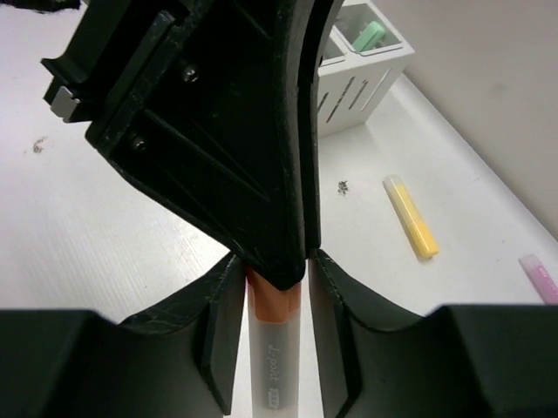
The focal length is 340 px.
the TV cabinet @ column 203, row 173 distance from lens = not found
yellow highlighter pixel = column 411, row 216
